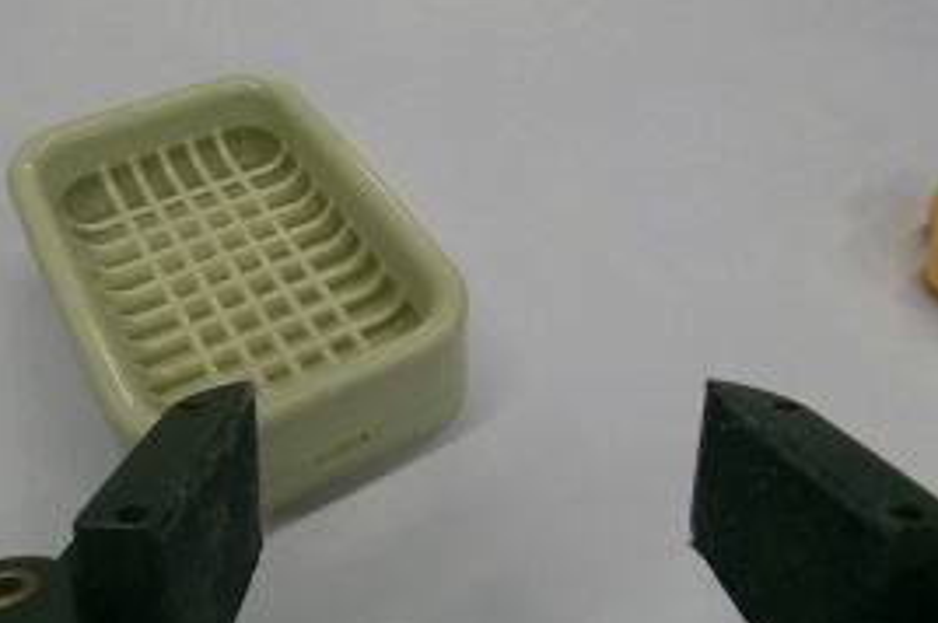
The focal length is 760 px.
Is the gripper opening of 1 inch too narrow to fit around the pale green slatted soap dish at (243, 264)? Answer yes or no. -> Yes
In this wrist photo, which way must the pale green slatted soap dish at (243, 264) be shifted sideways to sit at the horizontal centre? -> right
